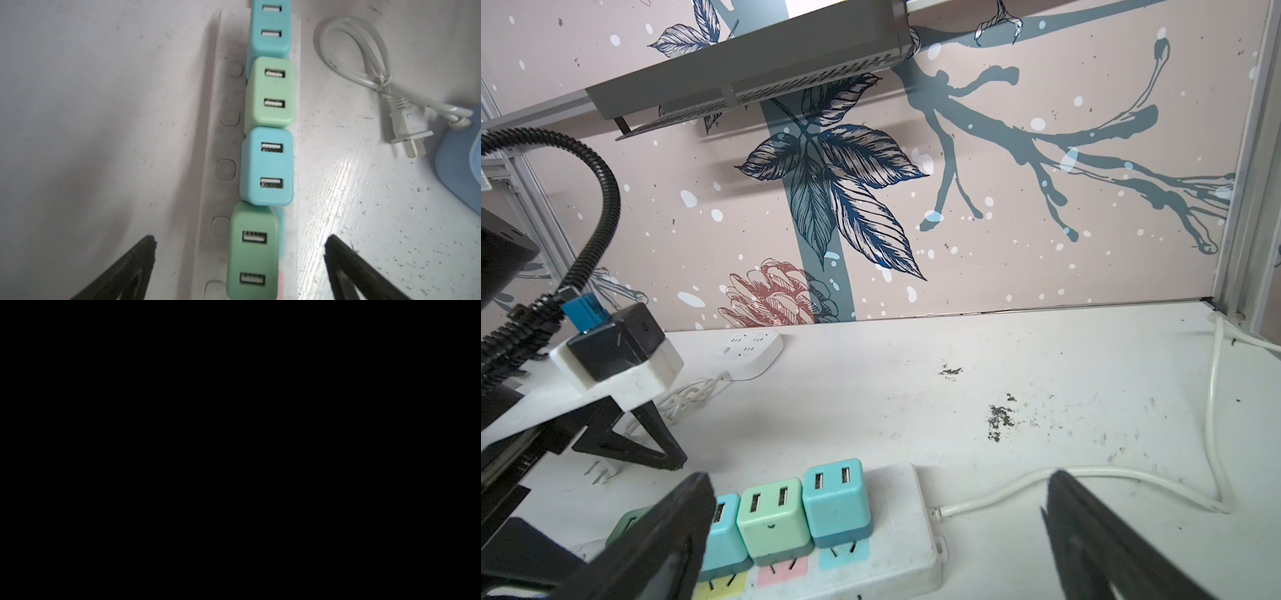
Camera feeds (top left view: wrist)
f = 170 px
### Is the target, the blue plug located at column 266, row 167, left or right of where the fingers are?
right

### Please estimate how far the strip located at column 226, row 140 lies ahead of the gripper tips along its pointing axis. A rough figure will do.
7 centimeters

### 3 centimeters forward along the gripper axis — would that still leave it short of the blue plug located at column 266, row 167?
no

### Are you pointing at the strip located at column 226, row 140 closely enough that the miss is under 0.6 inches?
no

